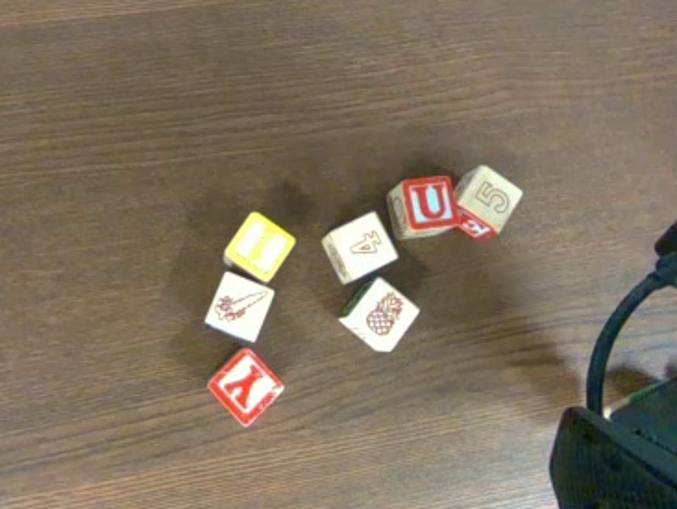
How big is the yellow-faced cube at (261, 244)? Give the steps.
Actual size: about 3.1 cm
Opposite edges: (244, 270), (275, 224)
Size in pixels = sqrt((275 - 244)^2 + (270 - 224)^2) = 55 px
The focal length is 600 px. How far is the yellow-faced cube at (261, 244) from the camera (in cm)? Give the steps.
Depth = focal length * actual size / size in pixels = 600 * 3.1 / 55 = 33.8 cm
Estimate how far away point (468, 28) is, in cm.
41.4
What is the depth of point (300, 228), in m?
0.374
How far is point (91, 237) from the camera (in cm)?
36.2
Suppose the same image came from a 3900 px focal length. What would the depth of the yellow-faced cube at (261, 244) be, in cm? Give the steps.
Depth = focal length * actual size / size in pixels = 3900 * 3.1 / 55 = 219.8 cm
